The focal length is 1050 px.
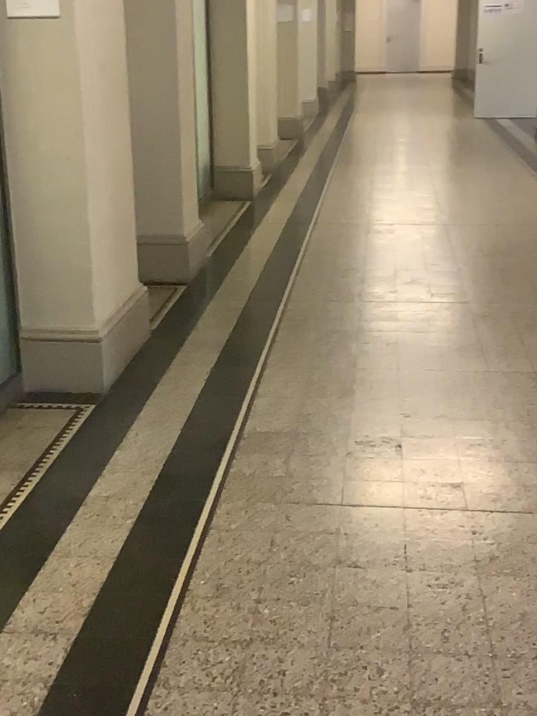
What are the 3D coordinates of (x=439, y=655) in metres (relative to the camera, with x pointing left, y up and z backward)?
(-0.42, -0.73, -2.59)

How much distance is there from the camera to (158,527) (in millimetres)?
3281

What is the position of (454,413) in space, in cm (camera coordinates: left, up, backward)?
(-73, -22, -413)

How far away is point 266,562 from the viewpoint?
3059mm

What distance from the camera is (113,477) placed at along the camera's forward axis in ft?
11.9

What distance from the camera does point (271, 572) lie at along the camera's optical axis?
3003 millimetres

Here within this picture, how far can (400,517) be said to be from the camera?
3311 mm

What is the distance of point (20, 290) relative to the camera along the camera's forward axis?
450 cm

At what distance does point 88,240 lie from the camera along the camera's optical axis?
4.37 metres

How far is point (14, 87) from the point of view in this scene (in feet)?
13.7

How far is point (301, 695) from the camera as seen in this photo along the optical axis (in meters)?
2.45
